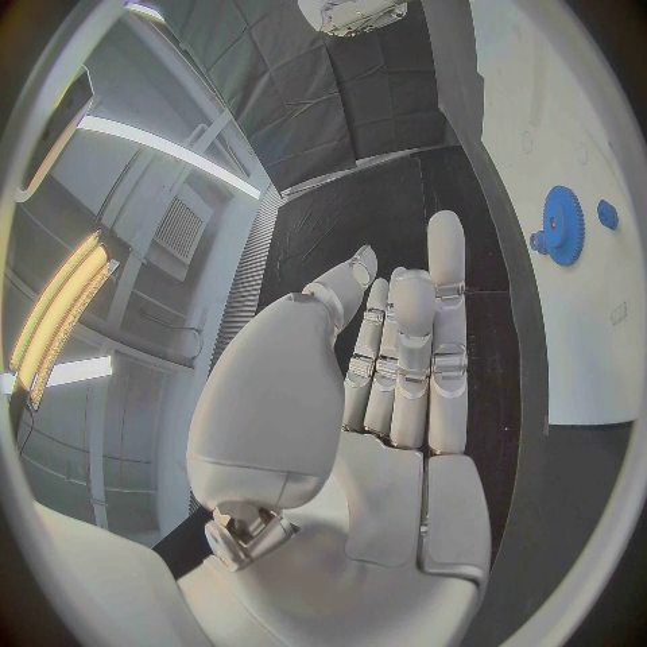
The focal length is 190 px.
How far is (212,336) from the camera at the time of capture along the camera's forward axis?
1162 mm

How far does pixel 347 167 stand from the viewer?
1011mm

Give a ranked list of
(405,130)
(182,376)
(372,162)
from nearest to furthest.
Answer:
1. (405,130)
2. (372,162)
3. (182,376)

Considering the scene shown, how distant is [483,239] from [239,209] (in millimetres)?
2028

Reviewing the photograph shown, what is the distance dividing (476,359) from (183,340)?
71.14 inches

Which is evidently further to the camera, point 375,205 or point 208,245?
point 208,245

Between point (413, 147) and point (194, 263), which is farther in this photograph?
point (194, 263)

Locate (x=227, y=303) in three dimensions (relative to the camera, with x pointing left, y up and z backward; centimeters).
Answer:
(71.3, 11.8, -118.4)

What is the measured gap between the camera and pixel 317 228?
3.149 ft

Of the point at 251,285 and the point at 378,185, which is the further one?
the point at 251,285

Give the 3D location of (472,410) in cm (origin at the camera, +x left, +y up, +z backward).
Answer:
(-44.6, -21.2, -44.0)

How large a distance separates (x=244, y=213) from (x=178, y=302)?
2.990 feet

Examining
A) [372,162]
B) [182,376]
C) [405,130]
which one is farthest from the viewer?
[182,376]

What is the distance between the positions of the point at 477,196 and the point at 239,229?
1785mm

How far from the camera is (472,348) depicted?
0.486 metres

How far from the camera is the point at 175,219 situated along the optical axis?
1100 mm

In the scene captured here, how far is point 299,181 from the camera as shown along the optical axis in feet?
3.869

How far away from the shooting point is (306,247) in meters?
0.954

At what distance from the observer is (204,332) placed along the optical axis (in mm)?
1230

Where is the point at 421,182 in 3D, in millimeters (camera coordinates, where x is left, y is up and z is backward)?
(-450, 550, -720)

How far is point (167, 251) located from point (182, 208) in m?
0.347

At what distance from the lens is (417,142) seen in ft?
2.499

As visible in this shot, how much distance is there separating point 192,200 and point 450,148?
1.968 metres
